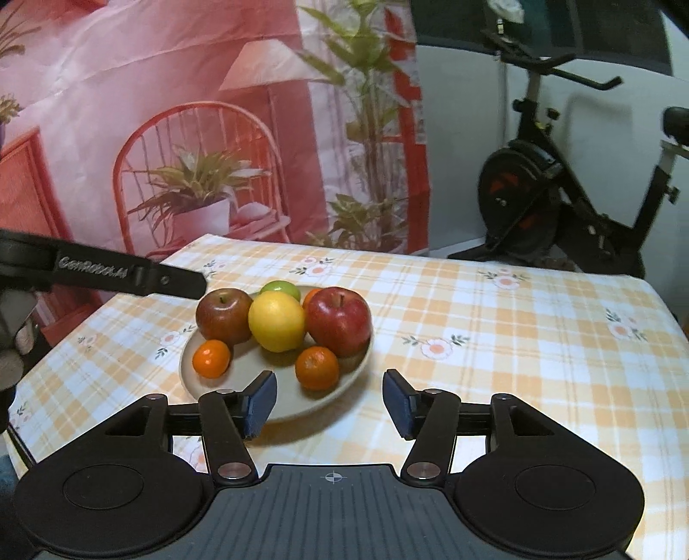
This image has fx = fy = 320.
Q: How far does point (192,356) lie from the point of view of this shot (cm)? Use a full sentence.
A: The camera sees point (192,356) at a depth of 31.6 cm.
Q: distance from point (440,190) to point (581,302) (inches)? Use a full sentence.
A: Taking depth into account, point (440,190) and point (581,302) are 46.5 in apart.
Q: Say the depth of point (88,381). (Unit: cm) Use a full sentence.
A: From where the picture was taken, point (88,381) is about 32.1 cm away.
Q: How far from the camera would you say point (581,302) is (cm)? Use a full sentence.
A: In this image, the depth of point (581,302) is roughly 31.4 cm.
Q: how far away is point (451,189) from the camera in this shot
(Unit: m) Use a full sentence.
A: Along the camera's viewing axis, point (451,189) is 1.366 m out.
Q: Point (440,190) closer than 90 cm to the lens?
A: No
